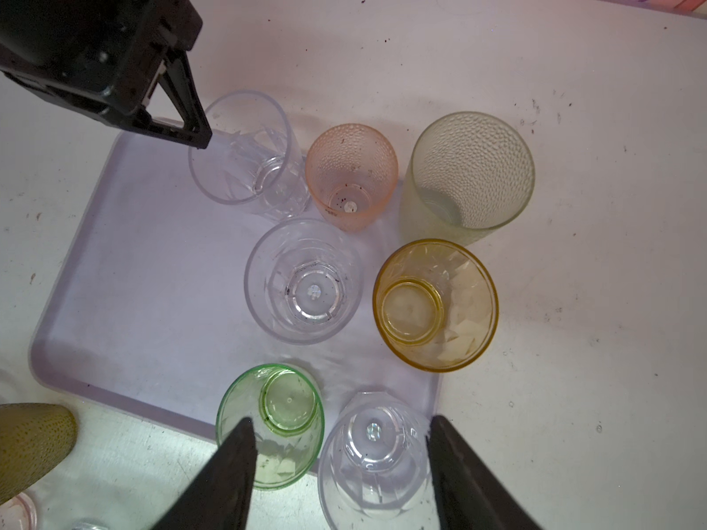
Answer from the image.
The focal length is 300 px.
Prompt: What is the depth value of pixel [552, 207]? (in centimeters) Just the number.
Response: 31.8

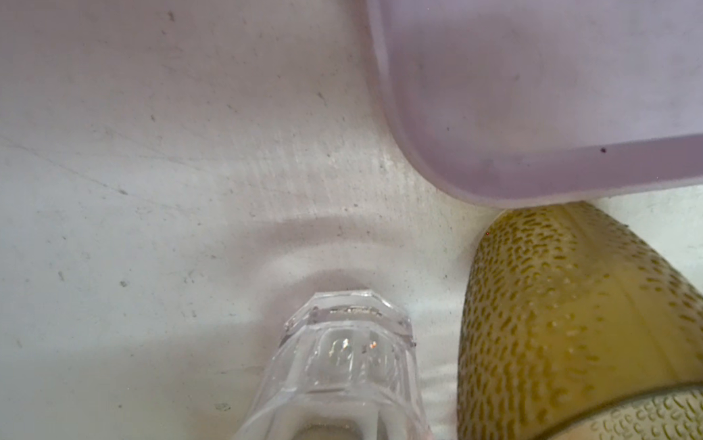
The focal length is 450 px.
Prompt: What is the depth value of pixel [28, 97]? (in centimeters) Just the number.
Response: 13.3

